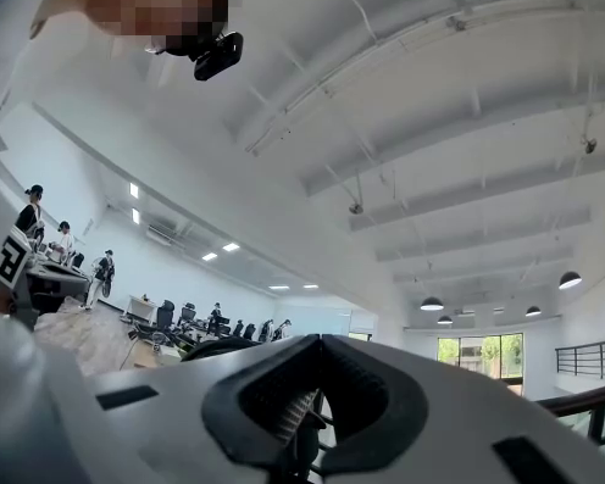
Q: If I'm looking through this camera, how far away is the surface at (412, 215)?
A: 9.8 ft
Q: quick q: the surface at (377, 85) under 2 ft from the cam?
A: Nope
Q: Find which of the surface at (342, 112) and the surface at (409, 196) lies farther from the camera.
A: The surface at (409, 196)
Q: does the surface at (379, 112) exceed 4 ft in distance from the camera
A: Yep
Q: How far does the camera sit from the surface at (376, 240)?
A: 14.0 ft
